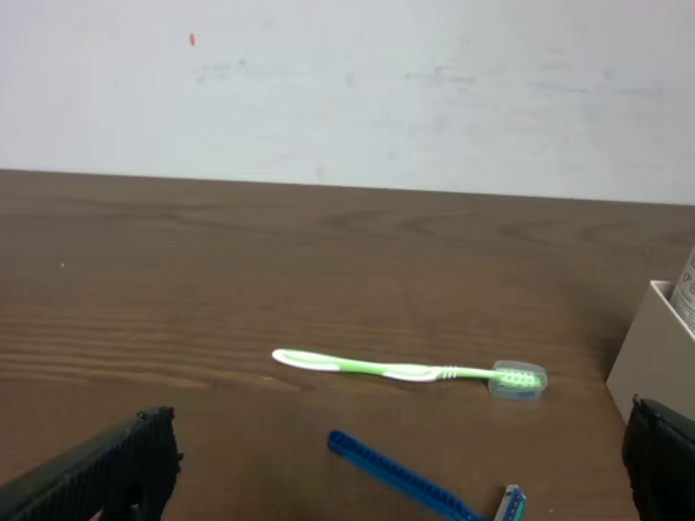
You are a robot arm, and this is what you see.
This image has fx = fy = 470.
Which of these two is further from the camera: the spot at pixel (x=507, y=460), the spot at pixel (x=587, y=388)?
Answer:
the spot at pixel (x=587, y=388)
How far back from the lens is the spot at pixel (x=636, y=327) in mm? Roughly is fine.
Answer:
roughly 278 mm
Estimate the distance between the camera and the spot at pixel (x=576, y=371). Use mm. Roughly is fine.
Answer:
roughly 338 mm
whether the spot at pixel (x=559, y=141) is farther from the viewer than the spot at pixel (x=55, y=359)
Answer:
yes
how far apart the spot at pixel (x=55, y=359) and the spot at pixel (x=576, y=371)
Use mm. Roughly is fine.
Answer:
roughly 379 mm
